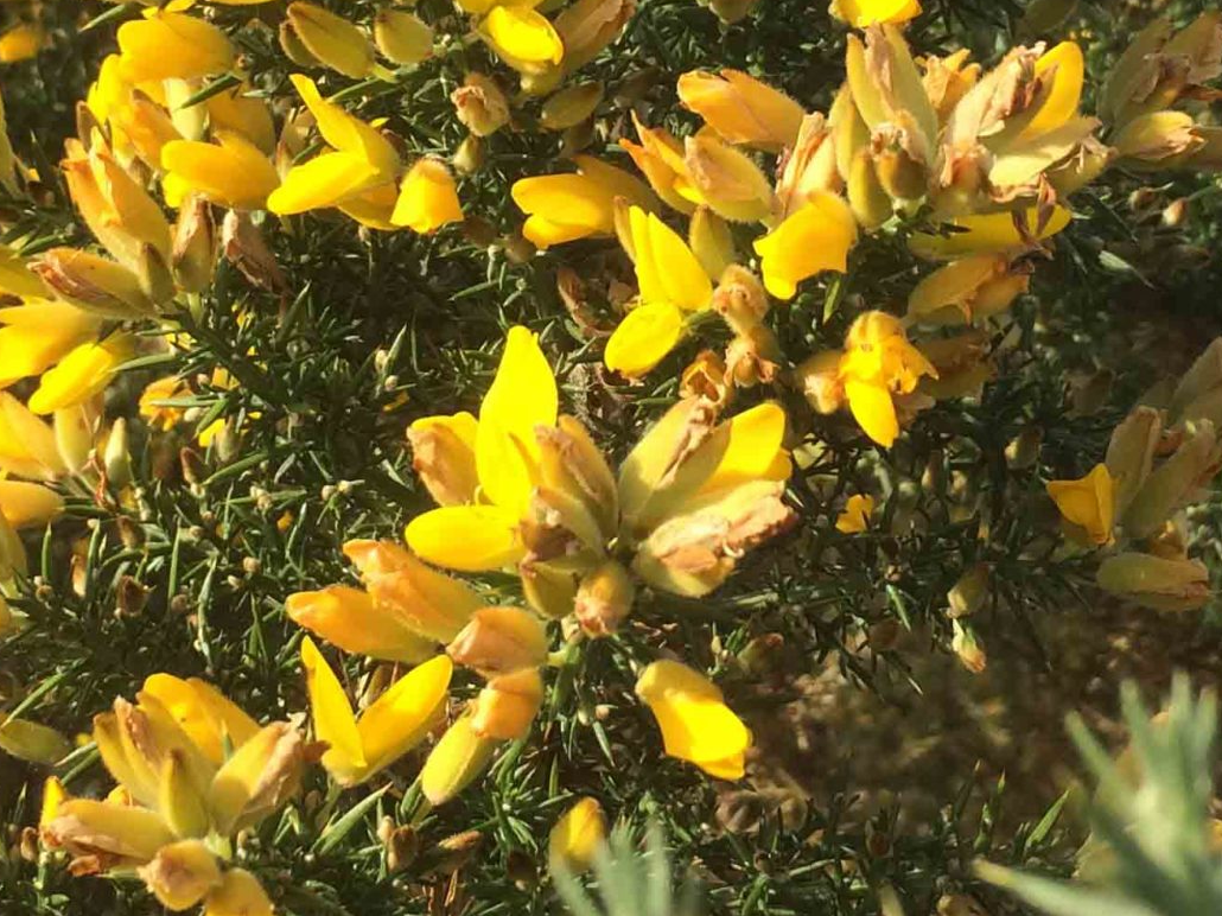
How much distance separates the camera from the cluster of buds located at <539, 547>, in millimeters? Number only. 187
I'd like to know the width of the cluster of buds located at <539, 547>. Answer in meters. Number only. 0.047
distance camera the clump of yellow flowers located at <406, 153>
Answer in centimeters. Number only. 23.3
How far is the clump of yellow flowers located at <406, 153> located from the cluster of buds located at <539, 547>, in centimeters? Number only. 5.9
